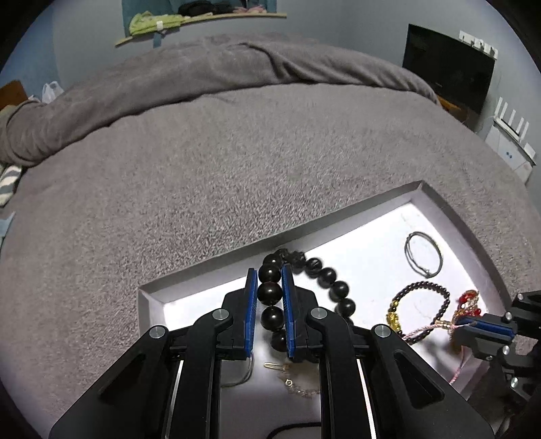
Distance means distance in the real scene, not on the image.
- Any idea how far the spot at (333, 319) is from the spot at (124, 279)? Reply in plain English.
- Looks like 18.5 cm.
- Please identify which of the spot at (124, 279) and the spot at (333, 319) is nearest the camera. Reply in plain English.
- Should be the spot at (333, 319).
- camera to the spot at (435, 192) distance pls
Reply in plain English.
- Close to 17.2 cm.
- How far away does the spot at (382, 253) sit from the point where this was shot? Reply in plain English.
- Its depth is about 17.0 cm.
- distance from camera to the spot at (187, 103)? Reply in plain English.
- 40.7 cm or so.
